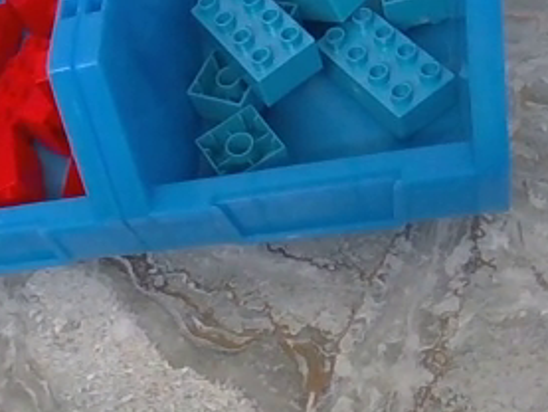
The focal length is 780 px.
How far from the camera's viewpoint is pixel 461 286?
33.1 cm

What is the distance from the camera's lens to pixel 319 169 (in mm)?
310

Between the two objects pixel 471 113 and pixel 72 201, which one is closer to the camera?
pixel 471 113

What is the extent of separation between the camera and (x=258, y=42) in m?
0.363

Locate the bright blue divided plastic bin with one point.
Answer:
(299, 193)

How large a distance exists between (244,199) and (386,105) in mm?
87

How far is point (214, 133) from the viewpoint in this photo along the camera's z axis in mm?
370

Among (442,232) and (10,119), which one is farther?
(10,119)

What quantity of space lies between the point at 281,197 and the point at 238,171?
62 millimetres

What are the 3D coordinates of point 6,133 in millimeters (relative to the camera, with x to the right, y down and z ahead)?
(-139, -38, 394)

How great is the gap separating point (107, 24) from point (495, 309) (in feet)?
0.631

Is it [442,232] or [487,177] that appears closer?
[487,177]

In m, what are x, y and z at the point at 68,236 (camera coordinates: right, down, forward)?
(-0.091, 0.013, 0.336)

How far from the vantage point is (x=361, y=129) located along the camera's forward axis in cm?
37.8

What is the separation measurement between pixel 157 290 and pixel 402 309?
0.377 ft

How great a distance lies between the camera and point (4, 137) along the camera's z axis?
15.49 inches

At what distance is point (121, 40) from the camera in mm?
316

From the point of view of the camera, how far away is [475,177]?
0.296 meters
